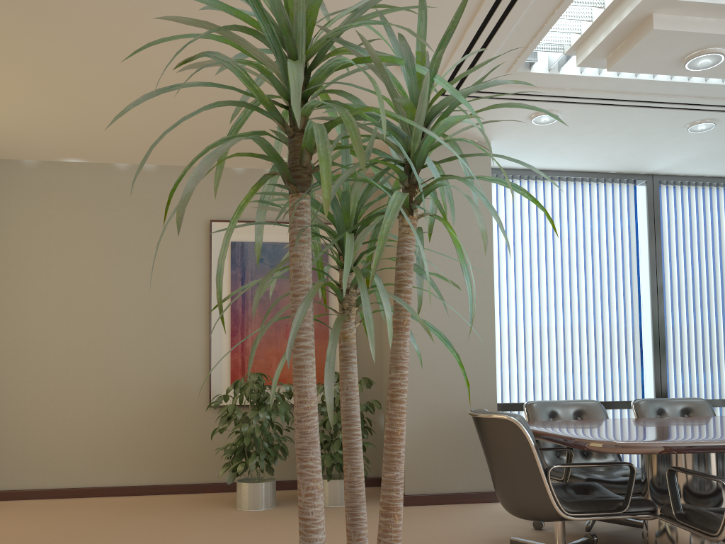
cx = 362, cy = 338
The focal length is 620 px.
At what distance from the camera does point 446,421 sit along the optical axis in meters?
5.13

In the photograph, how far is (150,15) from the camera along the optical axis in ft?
11.3

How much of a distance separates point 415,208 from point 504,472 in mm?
2174

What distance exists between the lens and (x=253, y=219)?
19.5 feet

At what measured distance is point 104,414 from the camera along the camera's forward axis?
18.5 ft

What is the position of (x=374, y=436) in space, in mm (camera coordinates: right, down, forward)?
(119, 939, 5972)

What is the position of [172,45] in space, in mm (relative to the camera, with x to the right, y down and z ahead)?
(-1142, -1758, 3751)

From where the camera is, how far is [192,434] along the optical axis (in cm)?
573

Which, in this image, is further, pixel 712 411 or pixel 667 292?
pixel 667 292

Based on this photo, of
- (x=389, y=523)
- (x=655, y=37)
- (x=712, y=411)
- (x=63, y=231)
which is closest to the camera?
(x=389, y=523)

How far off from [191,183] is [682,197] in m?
6.73

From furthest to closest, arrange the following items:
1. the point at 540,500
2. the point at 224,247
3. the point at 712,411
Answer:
1. the point at 712,411
2. the point at 540,500
3. the point at 224,247

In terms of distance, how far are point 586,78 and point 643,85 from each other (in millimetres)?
460

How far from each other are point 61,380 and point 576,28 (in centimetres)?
491

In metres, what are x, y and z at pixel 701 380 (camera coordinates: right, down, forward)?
(3.44, 0.43, 6.33)

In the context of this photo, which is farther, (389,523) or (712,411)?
(712,411)

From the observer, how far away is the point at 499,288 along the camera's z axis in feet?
20.1

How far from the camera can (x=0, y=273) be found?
5.57 m

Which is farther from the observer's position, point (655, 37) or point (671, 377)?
point (671, 377)

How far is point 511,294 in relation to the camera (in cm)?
608

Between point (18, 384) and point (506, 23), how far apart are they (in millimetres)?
4878

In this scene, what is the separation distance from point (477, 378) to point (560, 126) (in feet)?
7.04

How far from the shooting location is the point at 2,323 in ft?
18.2
